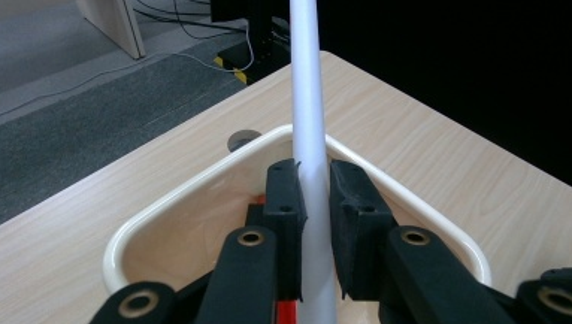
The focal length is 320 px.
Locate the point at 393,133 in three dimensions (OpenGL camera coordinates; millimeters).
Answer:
(147, 39, -440)

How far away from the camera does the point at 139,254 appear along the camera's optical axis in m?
0.174

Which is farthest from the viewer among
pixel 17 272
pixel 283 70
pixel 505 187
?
pixel 283 70

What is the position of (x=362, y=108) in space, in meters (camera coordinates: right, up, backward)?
(0.110, 0.078, -0.469)

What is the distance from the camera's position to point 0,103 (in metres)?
1.312

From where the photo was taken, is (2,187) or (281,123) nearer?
(281,123)

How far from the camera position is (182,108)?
137.4cm

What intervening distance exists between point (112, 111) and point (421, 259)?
4.873 feet

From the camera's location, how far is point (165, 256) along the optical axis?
0.201 meters

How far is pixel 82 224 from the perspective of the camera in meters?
0.324

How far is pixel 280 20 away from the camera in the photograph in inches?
63.19

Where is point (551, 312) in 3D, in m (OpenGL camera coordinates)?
(0.044, -0.025, -0.053)

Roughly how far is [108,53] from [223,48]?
55.7cm

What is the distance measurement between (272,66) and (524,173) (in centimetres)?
126.3

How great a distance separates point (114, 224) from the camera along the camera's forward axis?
1.074 ft

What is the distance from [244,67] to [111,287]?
146.7 cm

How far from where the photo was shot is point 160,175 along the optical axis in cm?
36.9

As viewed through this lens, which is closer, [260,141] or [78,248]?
[260,141]

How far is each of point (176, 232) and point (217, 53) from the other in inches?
59.38

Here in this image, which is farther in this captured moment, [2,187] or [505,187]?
[2,187]

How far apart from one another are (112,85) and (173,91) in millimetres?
273

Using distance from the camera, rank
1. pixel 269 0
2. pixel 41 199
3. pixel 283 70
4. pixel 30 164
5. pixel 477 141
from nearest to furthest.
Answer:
pixel 477 141
pixel 283 70
pixel 41 199
pixel 30 164
pixel 269 0

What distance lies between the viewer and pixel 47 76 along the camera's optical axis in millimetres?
1436
